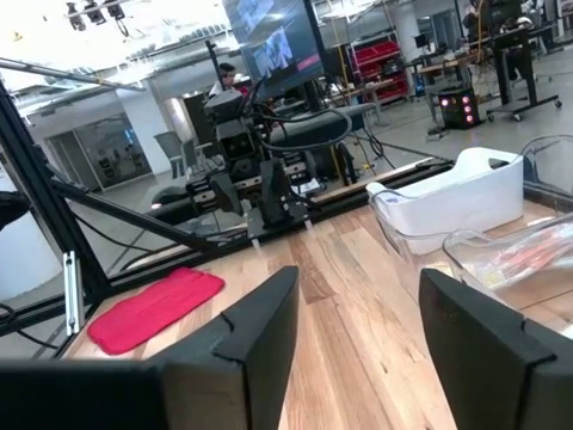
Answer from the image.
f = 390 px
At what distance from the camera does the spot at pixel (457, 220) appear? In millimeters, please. Maybe 479 millimeters.
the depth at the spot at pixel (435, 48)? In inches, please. The camera is 191.8 inches from the spot at pixel (435, 48).
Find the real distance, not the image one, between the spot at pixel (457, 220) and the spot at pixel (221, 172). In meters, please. Around 0.338 meters.
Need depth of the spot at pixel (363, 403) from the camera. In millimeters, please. The camera is 307 millimeters from the spot at pixel (363, 403).
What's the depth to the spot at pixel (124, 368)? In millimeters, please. Its depth is about 36 millimeters.
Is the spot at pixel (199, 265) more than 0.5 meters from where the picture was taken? yes
